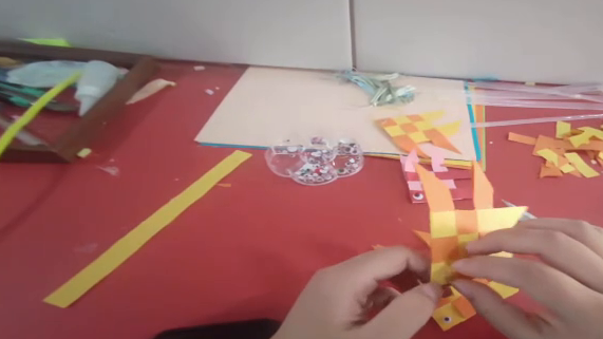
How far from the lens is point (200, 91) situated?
0.477 m

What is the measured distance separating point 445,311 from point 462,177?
0.179 meters

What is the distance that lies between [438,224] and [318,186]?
16.9cm

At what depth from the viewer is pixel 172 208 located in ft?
1.103

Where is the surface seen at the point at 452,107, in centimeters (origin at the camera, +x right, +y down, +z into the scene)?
(19.0, -10.9, 40.1)

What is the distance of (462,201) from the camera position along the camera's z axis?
0.292 metres

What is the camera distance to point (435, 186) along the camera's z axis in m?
0.181

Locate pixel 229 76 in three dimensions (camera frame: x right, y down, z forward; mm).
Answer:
(-83, -158, 501)

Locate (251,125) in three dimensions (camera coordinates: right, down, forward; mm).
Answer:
(-49, -64, 412)

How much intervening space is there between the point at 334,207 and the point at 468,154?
168mm

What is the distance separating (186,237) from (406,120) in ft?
0.893

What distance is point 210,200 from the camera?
0.340 m

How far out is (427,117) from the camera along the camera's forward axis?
1.275ft

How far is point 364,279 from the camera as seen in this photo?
0.168m

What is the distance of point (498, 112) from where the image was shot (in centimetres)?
39.8

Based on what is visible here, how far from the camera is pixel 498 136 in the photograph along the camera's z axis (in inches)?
14.04
